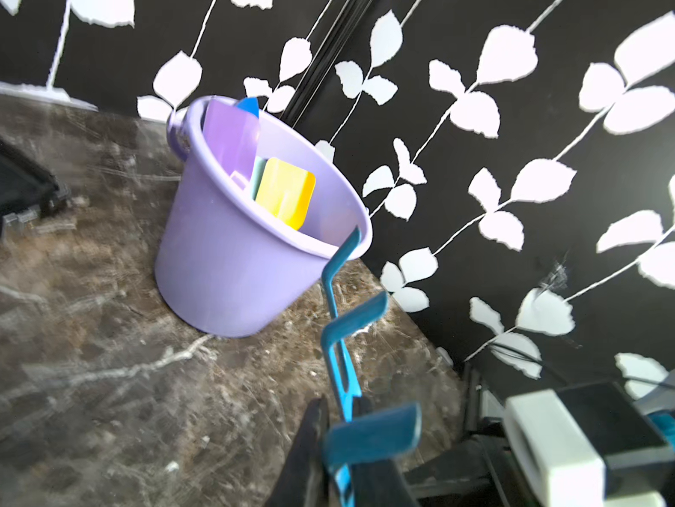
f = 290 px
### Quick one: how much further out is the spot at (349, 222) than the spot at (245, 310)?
~2.7 inches

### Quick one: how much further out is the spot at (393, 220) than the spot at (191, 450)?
~18.1 inches

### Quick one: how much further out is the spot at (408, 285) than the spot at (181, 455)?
~18.9 inches

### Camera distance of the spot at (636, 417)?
~4.4 inches

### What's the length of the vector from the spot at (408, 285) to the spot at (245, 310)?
~20.0 inches

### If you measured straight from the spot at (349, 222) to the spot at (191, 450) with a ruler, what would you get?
~10.3 inches

